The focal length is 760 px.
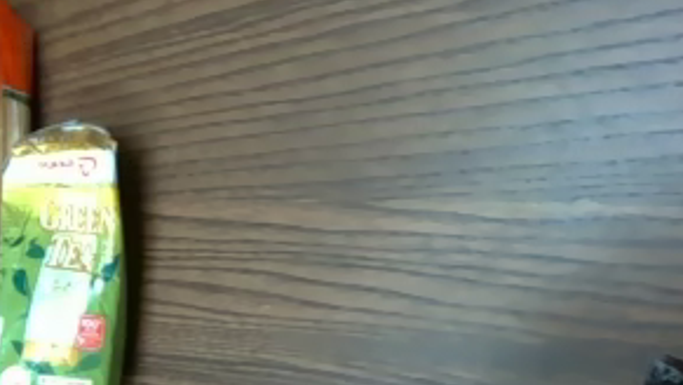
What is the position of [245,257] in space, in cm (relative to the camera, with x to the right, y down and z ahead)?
(-4.5, 2.9, 35.4)

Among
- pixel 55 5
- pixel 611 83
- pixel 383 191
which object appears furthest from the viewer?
pixel 55 5

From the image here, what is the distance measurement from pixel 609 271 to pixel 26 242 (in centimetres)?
25.4

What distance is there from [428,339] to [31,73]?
9.84 inches

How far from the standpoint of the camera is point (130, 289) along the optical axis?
37.4 cm

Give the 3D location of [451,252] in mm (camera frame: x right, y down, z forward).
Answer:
(44, 24, 324)

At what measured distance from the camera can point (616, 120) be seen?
0.305 meters

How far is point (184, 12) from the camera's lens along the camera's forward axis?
370mm

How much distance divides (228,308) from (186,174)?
6.7cm

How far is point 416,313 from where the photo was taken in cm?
32.8

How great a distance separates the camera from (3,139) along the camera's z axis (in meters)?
0.368

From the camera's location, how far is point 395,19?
335 mm

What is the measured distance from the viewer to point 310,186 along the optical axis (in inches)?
13.59

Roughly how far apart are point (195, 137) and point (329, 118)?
69 mm

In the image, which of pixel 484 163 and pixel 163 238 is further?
pixel 163 238

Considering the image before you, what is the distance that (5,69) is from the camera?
0.369 meters

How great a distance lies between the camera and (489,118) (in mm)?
320

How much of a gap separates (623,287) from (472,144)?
0.256 ft

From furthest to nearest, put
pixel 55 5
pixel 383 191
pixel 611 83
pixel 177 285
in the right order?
pixel 55 5
pixel 177 285
pixel 383 191
pixel 611 83

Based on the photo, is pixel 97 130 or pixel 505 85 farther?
pixel 97 130

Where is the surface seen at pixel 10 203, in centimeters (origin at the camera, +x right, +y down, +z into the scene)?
(-16.3, 0.6, 36.2)

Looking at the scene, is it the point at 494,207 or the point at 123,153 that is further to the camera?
the point at 123,153

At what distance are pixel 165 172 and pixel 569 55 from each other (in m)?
0.192
